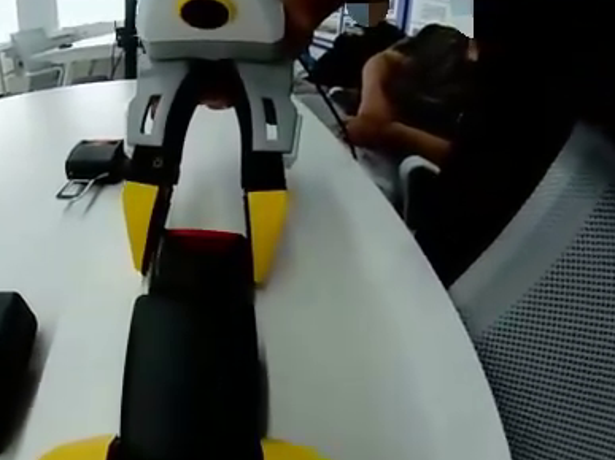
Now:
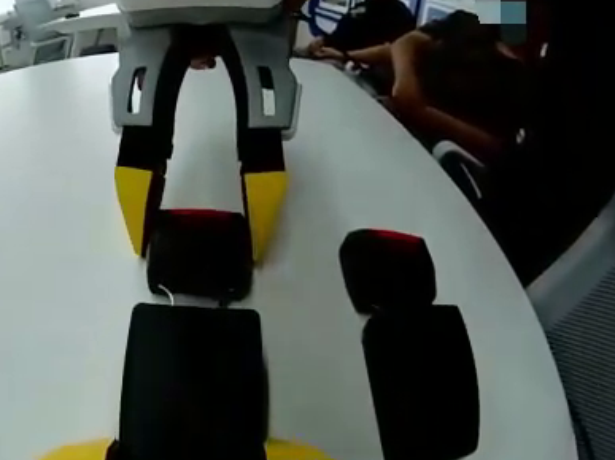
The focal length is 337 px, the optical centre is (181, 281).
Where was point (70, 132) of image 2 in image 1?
[1, 158]
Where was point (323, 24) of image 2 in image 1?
[315, 52]
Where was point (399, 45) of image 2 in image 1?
[370, 65]
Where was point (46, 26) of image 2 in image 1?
[41, 56]
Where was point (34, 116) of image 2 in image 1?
out of view
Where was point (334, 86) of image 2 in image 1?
hidden
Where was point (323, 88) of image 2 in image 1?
hidden
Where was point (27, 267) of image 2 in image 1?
out of view
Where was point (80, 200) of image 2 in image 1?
out of view
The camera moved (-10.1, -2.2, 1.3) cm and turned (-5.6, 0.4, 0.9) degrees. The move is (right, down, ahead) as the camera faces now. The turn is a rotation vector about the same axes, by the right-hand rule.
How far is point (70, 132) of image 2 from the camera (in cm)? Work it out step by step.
Same point in image 1: (1, 158)
Lens distortion: too large to triangulate
Depth ≈ 30.0 cm
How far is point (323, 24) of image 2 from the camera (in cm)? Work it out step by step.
Same point in image 1: (315, 52)
Lens distortion: too large to triangulate
Depth ≈ 231.3 cm
